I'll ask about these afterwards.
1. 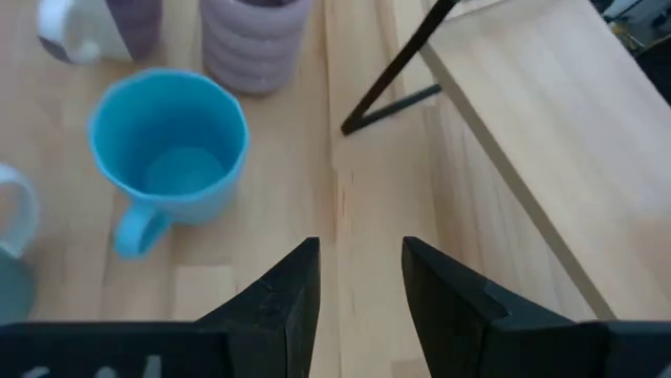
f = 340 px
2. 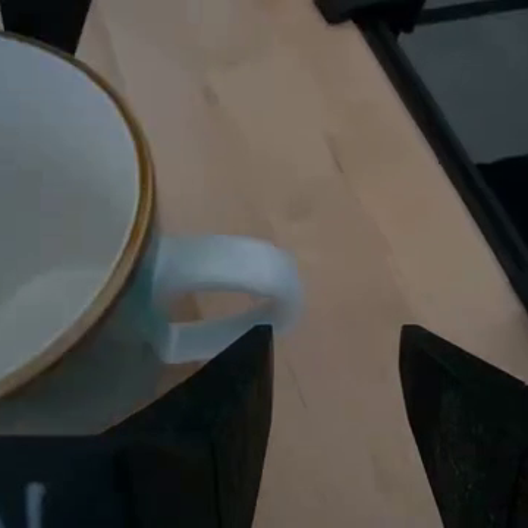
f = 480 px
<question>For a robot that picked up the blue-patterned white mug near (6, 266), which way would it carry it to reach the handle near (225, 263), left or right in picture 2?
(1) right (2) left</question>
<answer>1</answer>
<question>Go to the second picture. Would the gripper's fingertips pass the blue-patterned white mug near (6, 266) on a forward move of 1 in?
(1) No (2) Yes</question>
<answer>1</answer>
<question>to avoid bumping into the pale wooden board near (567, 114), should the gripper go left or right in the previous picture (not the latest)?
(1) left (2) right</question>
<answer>1</answer>
